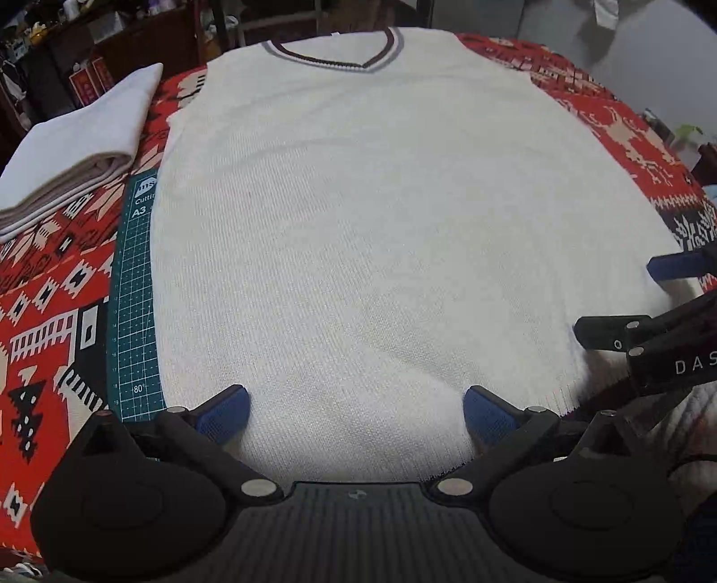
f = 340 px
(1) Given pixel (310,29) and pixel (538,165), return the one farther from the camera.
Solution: Pixel (310,29).
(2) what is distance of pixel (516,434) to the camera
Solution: 8.1 centimeters.
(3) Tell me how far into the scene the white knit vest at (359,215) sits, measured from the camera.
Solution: 19.1 centimeters.
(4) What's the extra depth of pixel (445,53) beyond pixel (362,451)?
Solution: 19.4 centimeters.
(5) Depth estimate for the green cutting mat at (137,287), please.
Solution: 18.1 centimeters.
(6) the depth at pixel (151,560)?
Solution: 3.4 centimeters.
